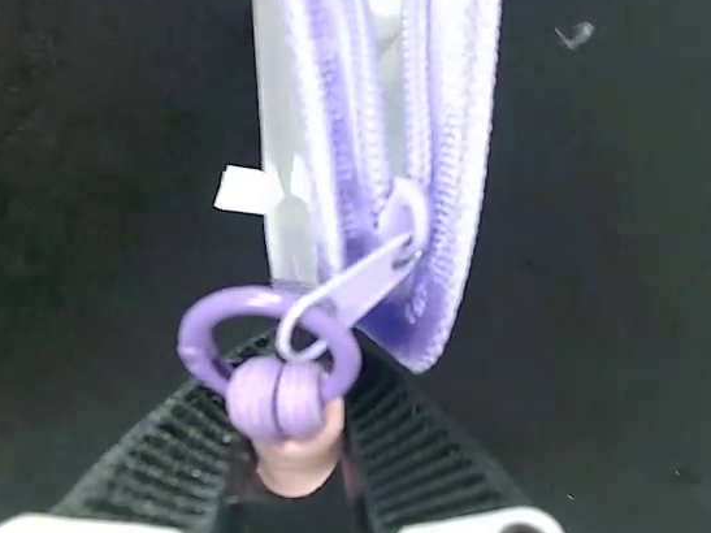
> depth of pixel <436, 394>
30.2 cm.
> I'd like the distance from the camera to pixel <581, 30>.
31.5 cm.
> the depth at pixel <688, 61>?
32.9 cm.
